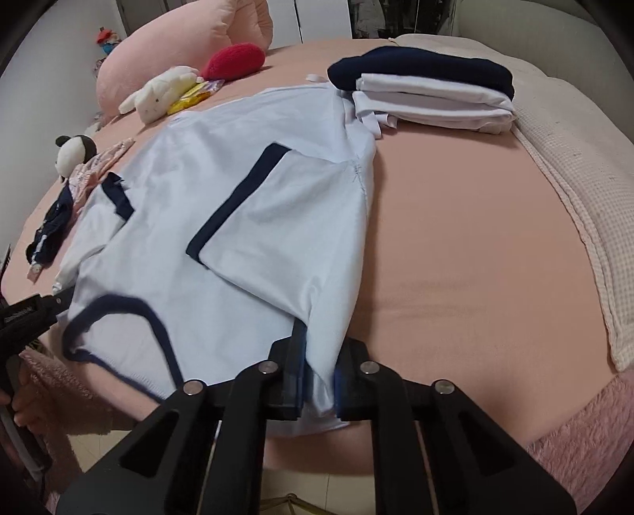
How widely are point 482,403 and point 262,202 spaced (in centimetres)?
20.2

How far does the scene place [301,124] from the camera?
26.3 cm

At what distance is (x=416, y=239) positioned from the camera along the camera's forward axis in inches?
6.61

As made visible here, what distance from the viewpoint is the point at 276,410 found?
0.067 meters

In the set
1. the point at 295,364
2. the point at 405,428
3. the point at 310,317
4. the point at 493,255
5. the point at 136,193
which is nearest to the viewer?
the point at 405,428

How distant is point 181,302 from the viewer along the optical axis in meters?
0.152

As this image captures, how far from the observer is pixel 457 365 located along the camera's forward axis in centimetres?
11.6

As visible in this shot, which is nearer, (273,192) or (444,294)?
(444,294)

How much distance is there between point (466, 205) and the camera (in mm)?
179

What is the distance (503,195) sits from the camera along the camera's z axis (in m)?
0.179

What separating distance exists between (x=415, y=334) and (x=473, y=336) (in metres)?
0.039

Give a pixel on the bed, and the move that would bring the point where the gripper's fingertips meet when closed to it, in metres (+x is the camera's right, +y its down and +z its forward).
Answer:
[475, 237], offset (0.123, -0.054, 0.031)

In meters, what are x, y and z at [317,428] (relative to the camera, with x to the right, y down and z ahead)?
(0.001, 0.083, 0.101)

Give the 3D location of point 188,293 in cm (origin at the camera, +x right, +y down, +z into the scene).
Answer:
(-8.9, 2.3, 15.5)

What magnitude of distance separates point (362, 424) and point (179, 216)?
0.722 feet

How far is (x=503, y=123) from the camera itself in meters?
0.208

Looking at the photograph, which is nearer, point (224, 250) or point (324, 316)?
point (324, 316)
